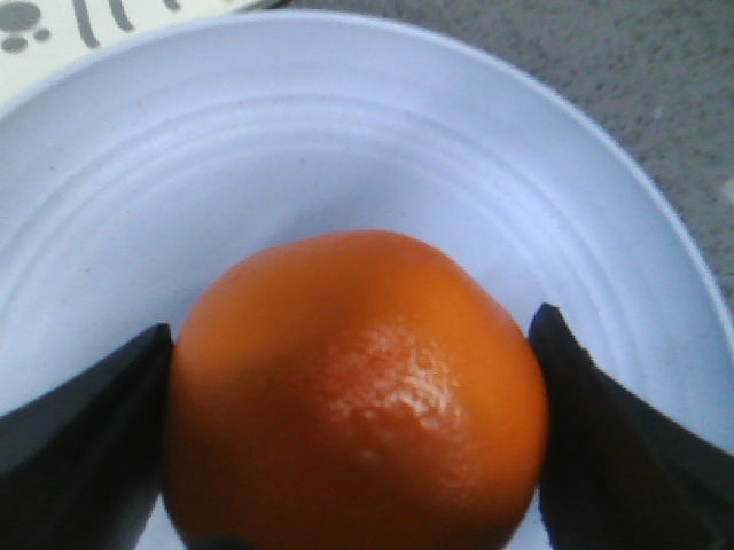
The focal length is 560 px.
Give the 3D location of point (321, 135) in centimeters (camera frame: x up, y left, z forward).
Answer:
(3.6, 1.5, 17.9)

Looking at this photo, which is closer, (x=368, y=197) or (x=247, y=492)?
(x=247, y=492)

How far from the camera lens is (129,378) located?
3.50 inches

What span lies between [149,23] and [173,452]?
15.0cm

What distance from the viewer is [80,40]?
18.3cm

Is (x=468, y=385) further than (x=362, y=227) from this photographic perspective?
No

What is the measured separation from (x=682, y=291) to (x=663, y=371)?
0.077ft

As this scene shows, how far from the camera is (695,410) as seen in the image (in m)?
0.154

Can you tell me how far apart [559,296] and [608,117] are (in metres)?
0.073

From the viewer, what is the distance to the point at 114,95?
159 millimetres

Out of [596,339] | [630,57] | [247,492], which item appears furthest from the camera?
[630,57]

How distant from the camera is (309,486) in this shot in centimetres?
7.8

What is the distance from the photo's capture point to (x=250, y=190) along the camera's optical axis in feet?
0.582

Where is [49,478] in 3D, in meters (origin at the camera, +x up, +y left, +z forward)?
(-0.028, 0.039, 0.070)

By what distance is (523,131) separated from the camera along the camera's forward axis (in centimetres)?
17.2

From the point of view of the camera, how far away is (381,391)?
0.264 ft

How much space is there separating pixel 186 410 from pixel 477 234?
0.115m

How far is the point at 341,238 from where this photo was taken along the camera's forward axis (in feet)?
0.330

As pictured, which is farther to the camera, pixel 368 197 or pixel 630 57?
pixel 630 57

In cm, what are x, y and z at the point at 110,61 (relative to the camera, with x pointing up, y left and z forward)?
(5.1, 7.0, 15.4)

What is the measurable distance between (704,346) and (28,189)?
0.189m

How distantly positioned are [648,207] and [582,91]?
6.2cm

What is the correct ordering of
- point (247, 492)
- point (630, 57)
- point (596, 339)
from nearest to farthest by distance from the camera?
1. point (247, 492)
2. point (596, 339)
3. point (630, 57)
